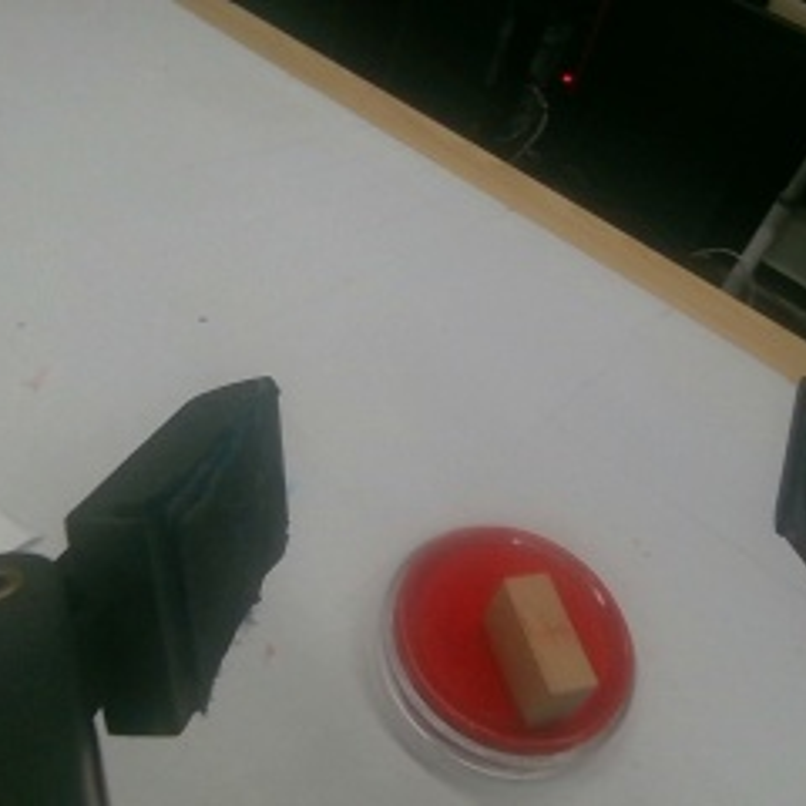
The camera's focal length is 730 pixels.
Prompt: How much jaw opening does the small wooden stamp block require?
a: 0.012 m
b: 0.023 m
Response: b

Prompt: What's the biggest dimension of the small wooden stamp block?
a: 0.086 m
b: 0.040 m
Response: b

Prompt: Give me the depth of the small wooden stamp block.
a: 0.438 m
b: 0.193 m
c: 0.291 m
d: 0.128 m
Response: b

